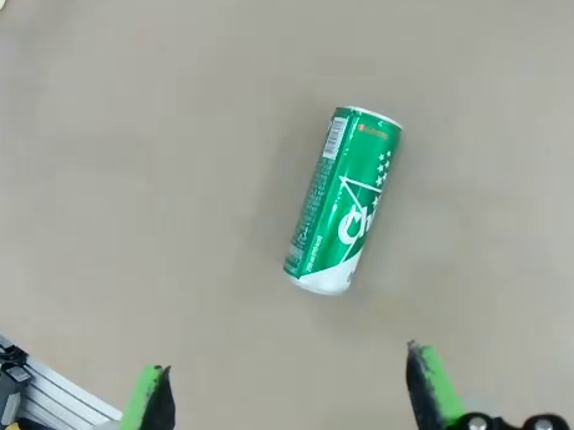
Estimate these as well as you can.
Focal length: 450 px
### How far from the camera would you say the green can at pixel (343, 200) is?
About 304 millimeters.

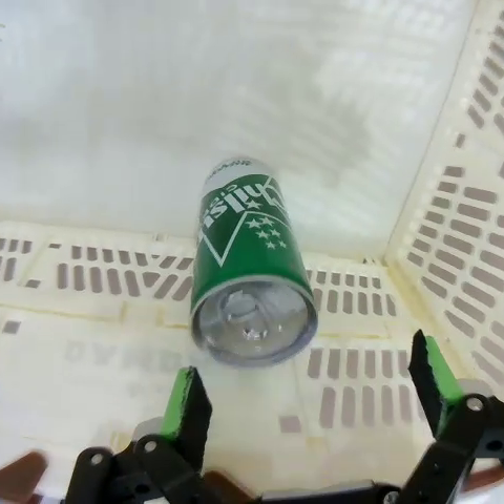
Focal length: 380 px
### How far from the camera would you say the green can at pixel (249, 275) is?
About 145 millimeters.

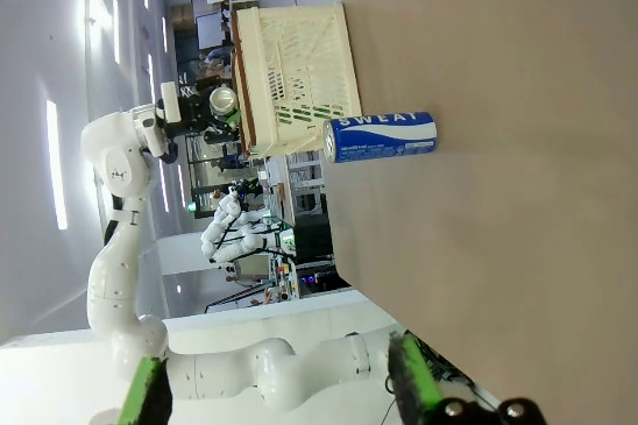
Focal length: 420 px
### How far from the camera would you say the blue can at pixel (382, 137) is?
About 459 millimeters.

